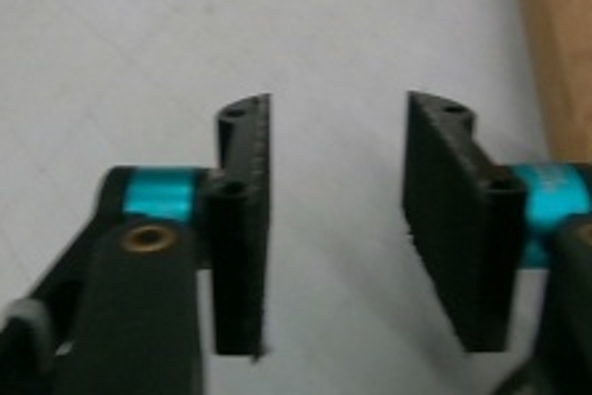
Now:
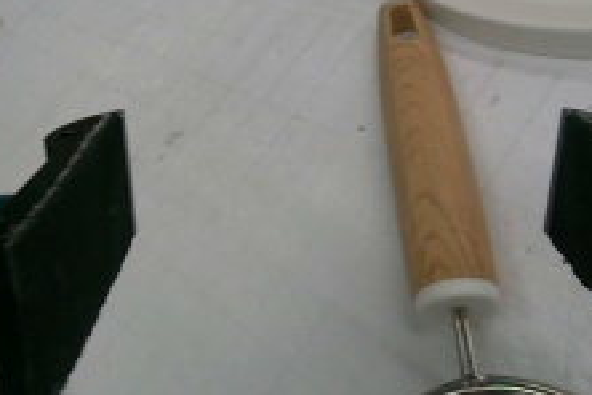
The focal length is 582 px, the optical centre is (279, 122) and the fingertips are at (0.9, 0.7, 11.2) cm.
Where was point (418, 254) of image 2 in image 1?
[577, 136]
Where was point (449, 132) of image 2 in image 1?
out of view
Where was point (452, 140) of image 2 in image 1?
out of view
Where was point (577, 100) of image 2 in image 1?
out of view
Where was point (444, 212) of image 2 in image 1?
out of view
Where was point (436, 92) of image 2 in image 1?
out of view
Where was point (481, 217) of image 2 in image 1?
out of view
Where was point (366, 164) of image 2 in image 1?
[479, 16]
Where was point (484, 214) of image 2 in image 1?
out of view
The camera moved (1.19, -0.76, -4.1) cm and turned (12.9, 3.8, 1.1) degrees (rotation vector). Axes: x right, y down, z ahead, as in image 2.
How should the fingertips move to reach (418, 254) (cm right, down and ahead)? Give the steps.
Match in image 1: (577, 136)
Lens distortion: small
Without the rotation = (577, 136) rotated by (-12.9, -3.8, -1.1) degrees = (539, 262)
Shift in x = 539 − 418 = 121 px
Pixels from centre = 539 − 279 = 260 px
Depth = (focal length × move right − pixels from centre × move ahead) ÷ shift = (582 × 1.19 − 260 × (-4.1)) ÷ 121 = (692.58 − (-1066)) ÷ 121 = 1758.58 ÷ 121 = 14.5 cm
Right of the camera = (x − centre x) × depth ÷ focal length = (418 − 279) × 14.5 ÷ 582 = 3.5 cm
Down from the camera = (y − centre y) × depth ÷ focal length = (254 − 122) × 14.5 ÷ 582 = 3.3 cm
Offset = (right, down, depth) − fingertips = (3.5, 3.3, 14.5) − (0.9, 0.7, 11.2) = (2.6, 2.6, 3.3) cm
Between the fingers? no
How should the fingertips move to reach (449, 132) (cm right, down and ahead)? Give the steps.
Match in image 1: out of view, so can't triangulate
Depth by eye ≈ 16.8 cm
Right of the camera = (x − centre x) × depth ÷ focal length = (449 − 279) × 16.8 ÷ 582 = 4.9 cm
Down from the camera = (y − centre y) × depth ÷ focal length = (132 − 122) × 16.8 ÷ 582 = 0.3 cm
Offset = (right, down, depth) − fingertips = (4.9, 0.3, 16.8) − (0.9, 0.7, 11.2) = (4.0, -0.4, 5.6) cm
Between the fingers? no
